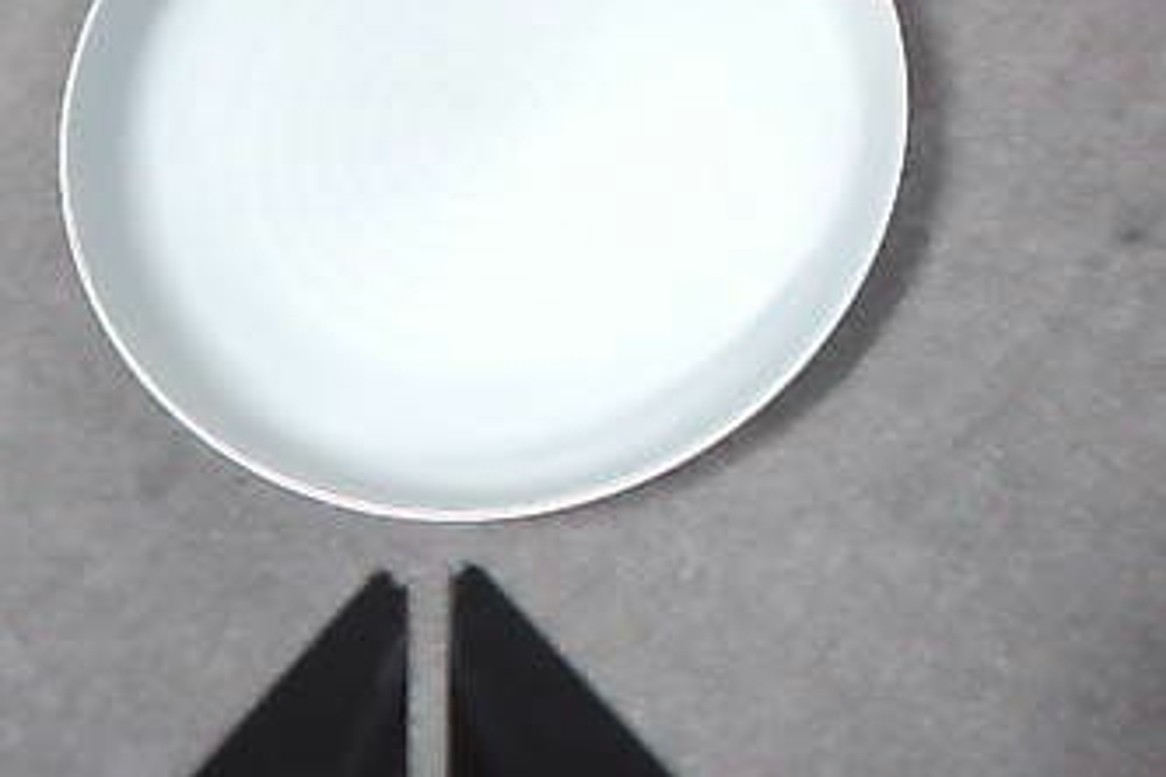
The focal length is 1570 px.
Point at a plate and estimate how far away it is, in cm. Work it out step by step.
Position in the image: (481, 152)
Edges: (64, 131), (901, 131)
Size in the image = 901 − 64 = 837 px
Actual size ≈ 18.5 cm
Depth = focal length × actual size ÷ size in the image = 1570 × 18.5 ÷ 837 = 34.7 cm
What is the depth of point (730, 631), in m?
0.315
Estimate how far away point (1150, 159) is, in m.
0.332
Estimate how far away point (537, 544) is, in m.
0.327
